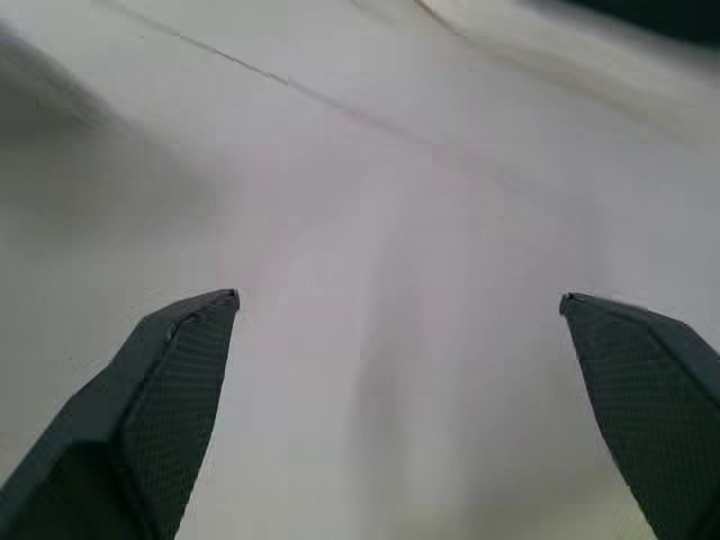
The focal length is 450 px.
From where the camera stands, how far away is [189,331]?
75 mm

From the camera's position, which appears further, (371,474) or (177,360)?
(371,474)

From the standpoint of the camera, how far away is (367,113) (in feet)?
0.885

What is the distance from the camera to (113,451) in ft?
0.179

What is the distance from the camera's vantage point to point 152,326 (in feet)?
0.242

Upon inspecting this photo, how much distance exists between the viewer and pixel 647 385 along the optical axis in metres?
0.072

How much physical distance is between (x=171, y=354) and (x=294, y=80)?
24.1 centimetres

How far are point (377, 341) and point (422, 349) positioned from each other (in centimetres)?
2.0

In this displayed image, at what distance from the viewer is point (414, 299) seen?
0.683 feet

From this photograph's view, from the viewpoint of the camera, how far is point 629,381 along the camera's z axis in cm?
7.7

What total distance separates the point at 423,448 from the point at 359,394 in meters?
0.033

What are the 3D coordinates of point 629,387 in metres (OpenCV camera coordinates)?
(0.048, 0.021, 0.077)

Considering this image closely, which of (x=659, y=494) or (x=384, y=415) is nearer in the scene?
(x=659, y=494)

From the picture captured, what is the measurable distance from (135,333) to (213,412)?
22 millimetres

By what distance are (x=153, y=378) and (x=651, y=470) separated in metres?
0.078

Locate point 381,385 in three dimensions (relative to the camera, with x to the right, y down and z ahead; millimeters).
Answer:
(11, 49, 185)

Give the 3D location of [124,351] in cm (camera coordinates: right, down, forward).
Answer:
(-3.5, 1.3, 6.8)

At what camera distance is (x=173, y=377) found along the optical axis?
6.8cm

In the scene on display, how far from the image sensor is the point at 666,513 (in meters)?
0.067

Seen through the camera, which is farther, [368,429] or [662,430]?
[368,429]

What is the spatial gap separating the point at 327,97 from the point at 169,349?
0.234m
